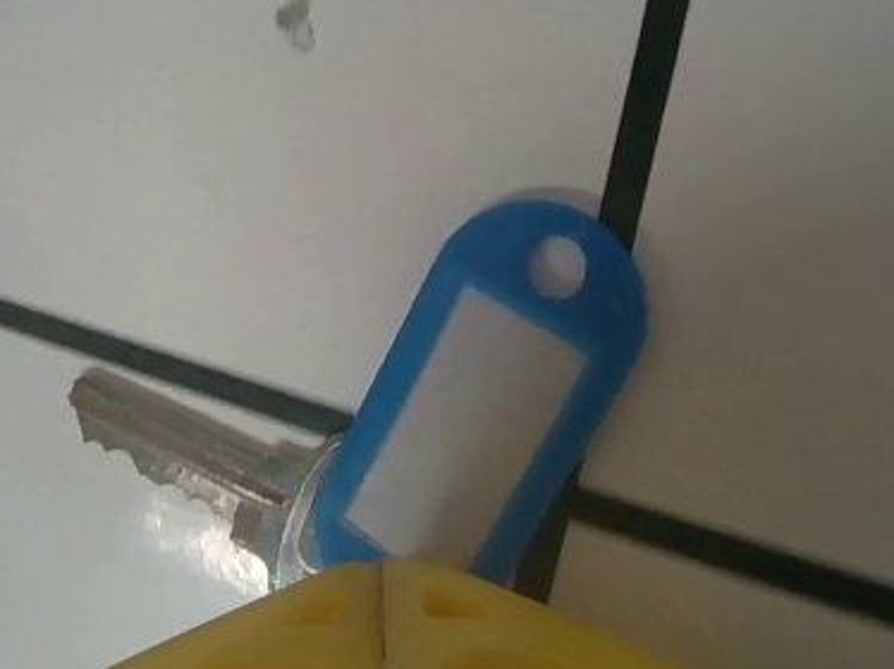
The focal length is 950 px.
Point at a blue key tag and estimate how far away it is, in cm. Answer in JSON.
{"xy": [519, 338], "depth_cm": 9.6}
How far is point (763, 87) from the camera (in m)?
0.085
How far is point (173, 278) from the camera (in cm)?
11.2
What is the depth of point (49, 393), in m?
0.121
